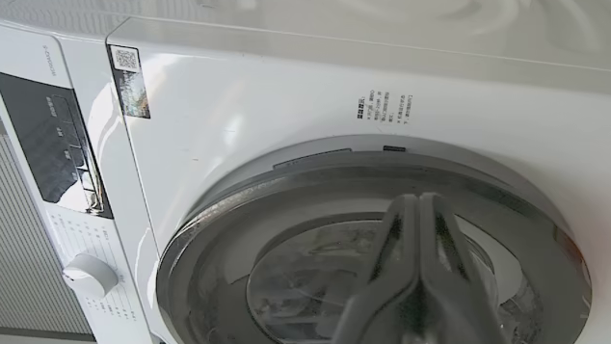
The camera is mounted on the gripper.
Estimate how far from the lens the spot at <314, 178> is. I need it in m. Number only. 0.434
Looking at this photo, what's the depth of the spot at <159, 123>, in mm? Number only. 462
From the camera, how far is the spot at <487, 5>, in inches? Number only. 21.5
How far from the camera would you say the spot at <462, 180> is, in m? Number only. 0.415
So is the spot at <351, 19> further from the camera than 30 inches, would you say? no
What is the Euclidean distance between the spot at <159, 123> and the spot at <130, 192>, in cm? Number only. 9.5
